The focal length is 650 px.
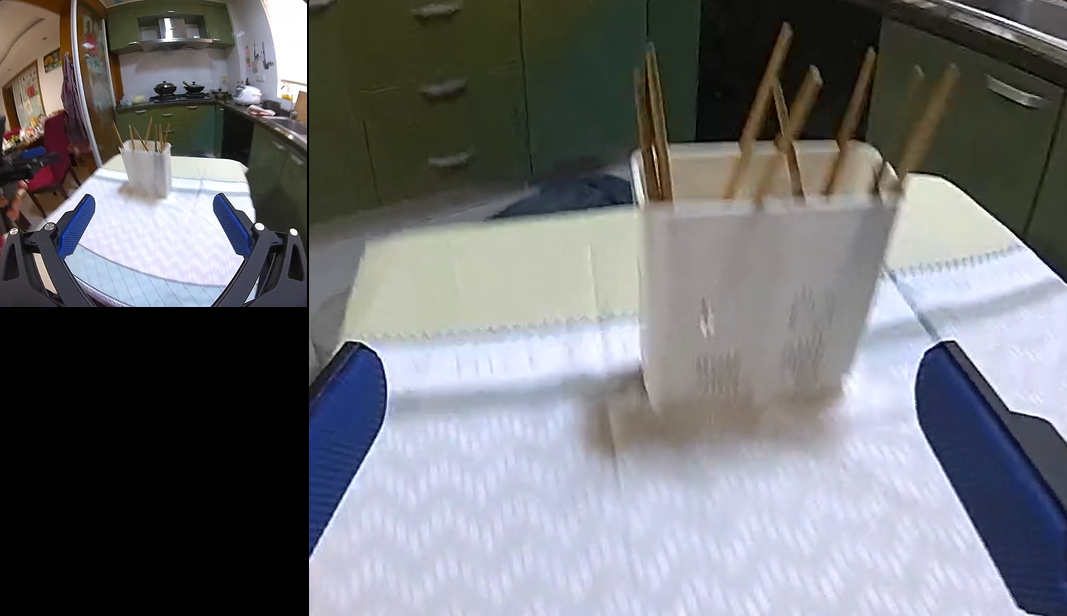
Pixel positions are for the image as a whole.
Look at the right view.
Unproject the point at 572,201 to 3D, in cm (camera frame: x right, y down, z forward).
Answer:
(-35.1, -31.7, 192.7)

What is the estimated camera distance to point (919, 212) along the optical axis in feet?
2.027

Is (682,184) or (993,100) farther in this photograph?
(993,100)

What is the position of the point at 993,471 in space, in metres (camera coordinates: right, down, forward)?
(0.046, 0.027, 0.089)

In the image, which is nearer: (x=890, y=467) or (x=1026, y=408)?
(x=890, y=467)

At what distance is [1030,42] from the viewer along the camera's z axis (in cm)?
86.0

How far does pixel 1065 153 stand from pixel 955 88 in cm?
23.7

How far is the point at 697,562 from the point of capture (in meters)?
0.336

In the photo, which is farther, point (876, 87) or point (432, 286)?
point (876, 87)

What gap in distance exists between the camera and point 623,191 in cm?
200.0

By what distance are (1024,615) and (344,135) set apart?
175.9 cm

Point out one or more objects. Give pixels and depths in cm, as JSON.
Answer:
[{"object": "yellow mat", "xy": [486, 266], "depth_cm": 52.4}, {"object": "white utensil holder", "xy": [767, 297], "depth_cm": 35.9}]

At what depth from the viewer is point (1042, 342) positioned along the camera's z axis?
0.469 m

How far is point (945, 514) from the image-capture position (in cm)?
35.7

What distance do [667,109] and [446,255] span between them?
146.2 cm

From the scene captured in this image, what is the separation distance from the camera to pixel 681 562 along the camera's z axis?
0.336 m

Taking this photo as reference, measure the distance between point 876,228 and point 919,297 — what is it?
0.201m

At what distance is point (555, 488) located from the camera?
0.366 meters
